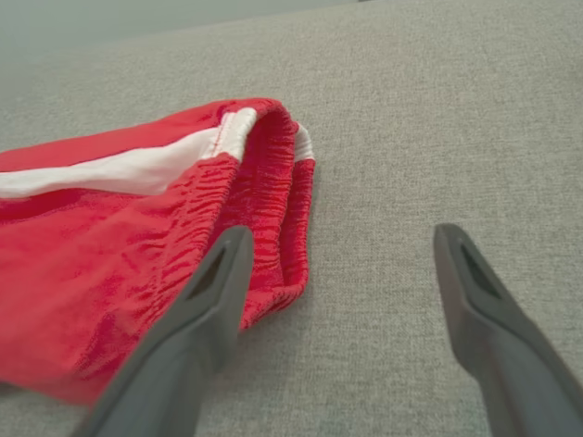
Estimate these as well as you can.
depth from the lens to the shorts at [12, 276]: 18.9 centimetres.
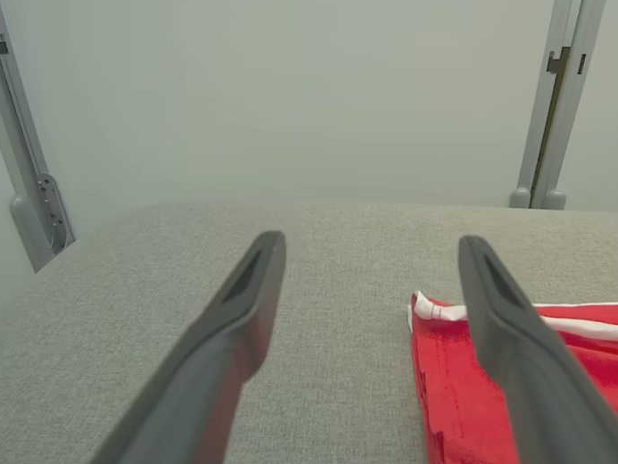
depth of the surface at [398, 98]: 79.0 centimetres.
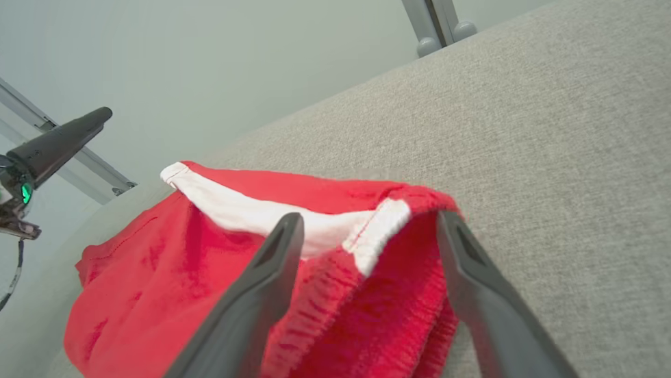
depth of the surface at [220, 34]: 70.7 centimetres.
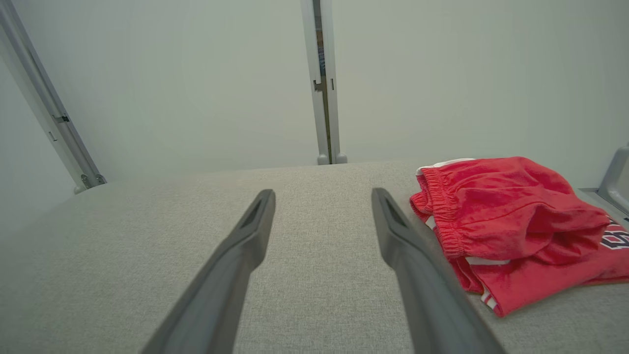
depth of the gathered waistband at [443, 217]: 25.4 centimetres.
